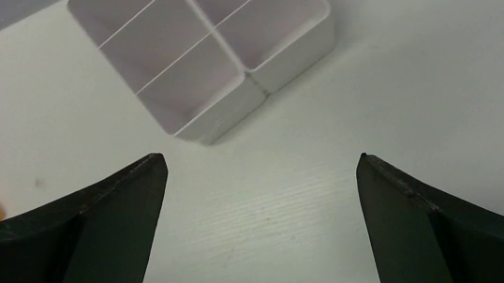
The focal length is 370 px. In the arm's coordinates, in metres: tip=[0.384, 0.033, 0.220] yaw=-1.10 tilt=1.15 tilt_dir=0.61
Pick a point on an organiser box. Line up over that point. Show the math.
Organiser box: at (295, 61)
Going straight down, the gripper lands at: (333, 192)
Error right in the picture ≈ -0.025 m
Error up in the picture ≈ 0.123 m
Picture right, in the arm's axes = (cos(yaw), sin(yaw)) = (cos(-1.10), sin(-1.10)) = (0.454, -0.891)
Picture up, in the arm's axes = (-sin(yaw), cos(yaw)) = (0.891, 0.454)
Move = error right × picture right + error up × picture up = -0.025 × (0.454, -0.891) + 0.123 × (0.891, 0.454) = (0.098, 0.078) m
Goal = tip + move = (0.384, 0.033) + (0.098, 0.078) = (0.482, 0.111) m
Distance to move = √(0.098² + 0.078²) = 0.125 m
Already lined up (within 0.02 m)? 0.125 ≥ 0.02, so no
